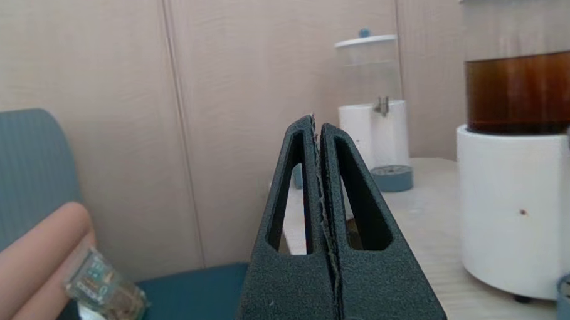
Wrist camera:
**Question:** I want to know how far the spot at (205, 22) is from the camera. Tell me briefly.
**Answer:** I'd say 1.38 m.

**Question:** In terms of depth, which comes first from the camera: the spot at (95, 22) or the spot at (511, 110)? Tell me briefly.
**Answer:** The nearer one is the spot at (511, 110).

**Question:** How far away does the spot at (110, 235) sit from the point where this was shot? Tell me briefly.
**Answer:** Around 1.47 m.

